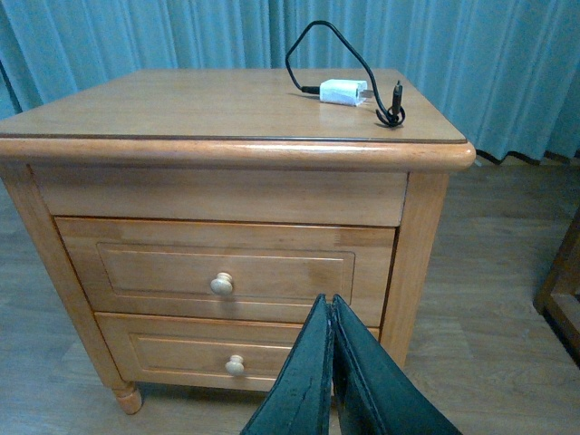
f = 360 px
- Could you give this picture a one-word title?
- Furniture
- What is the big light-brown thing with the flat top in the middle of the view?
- A wooden cabinet with drawers
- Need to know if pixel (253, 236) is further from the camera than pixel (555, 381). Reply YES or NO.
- NO
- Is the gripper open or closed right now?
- It looks closed
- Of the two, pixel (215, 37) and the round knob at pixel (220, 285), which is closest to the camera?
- the round knob at pixel (220, 285)
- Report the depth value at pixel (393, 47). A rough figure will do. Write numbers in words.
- one hundred thirty-two centimetres
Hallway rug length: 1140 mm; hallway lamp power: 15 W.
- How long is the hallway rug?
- The hallway rug is 1140 mm long.
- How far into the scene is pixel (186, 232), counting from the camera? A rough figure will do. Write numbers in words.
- thirty-nine centimetres
